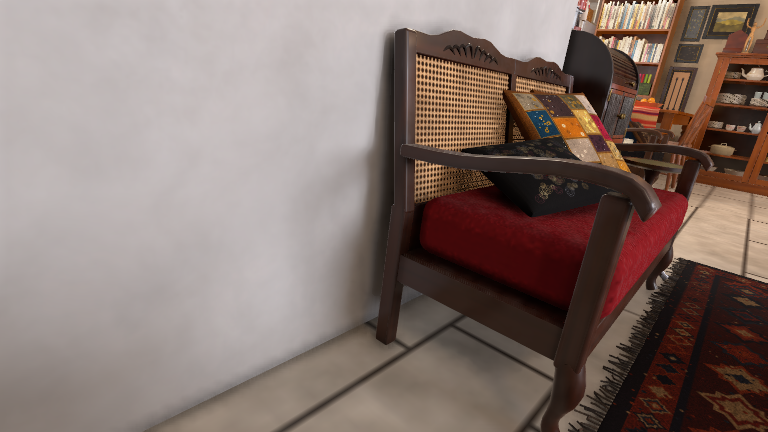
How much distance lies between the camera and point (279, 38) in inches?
29.65

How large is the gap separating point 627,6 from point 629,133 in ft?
9.169

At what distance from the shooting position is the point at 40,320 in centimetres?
60.3

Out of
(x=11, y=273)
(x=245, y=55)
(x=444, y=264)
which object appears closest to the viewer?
(x=11, y=273)

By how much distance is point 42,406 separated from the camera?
638 mm

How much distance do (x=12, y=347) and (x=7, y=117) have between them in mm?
329

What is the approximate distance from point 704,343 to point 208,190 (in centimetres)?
155.2

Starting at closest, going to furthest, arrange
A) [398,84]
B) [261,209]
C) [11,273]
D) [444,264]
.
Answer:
[11,273] < [261,209] < [398,84] < [444,264]

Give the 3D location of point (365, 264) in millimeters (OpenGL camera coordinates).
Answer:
(-52, -136, -1140)

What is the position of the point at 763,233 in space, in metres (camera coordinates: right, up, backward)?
(2.661, -0.123, -2.840)

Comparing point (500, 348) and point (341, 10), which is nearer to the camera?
point (341, 10)

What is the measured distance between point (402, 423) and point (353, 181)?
0.561 metres

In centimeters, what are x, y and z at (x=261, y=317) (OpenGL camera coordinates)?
(-27.7, -22.9, -91.5)

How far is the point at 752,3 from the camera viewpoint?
4645mm

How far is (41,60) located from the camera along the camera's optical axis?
1.709ft

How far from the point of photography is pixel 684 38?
507.9 cm

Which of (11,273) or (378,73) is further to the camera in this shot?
(378,73)

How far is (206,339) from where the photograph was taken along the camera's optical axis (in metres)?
0.825

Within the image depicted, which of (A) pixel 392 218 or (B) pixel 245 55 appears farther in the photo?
(A) pixel 392 218

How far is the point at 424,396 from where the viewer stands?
3.128 ft

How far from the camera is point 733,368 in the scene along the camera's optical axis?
3.941 ft

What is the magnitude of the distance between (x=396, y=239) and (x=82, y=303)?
645mm

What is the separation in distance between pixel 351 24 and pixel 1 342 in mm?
809
